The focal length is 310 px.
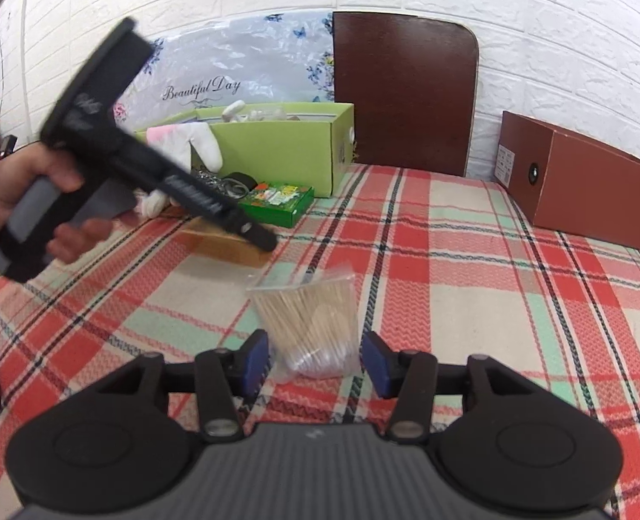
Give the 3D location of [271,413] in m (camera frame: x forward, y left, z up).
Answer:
(0.143, 0.024, -0.076)

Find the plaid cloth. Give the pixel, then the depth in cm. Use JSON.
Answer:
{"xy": [483, 282], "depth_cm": 22.7}

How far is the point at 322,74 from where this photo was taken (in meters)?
0.413

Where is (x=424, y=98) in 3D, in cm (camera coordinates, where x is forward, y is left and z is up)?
(39.4, -15.0, 23.0)

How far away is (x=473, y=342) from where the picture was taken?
18.0 cm

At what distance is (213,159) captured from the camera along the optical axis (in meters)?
0.318

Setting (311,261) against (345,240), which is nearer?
(311,261)

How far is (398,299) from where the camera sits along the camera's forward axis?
217mm

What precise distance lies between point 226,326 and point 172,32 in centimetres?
56.8

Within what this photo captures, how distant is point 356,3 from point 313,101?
0.179 meters

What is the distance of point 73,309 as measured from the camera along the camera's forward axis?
0.194 metres

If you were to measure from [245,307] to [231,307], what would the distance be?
10 mm

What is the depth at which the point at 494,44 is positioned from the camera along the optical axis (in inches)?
13.16

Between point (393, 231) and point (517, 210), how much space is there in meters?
0.173

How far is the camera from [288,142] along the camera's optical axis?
1.047ft

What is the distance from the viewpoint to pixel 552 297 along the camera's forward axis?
0.207 meters

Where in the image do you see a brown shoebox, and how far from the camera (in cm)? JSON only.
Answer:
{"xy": [577, 188], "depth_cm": 25.0}

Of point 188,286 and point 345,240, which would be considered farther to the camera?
point 345,240

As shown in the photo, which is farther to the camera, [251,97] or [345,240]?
[251,97]
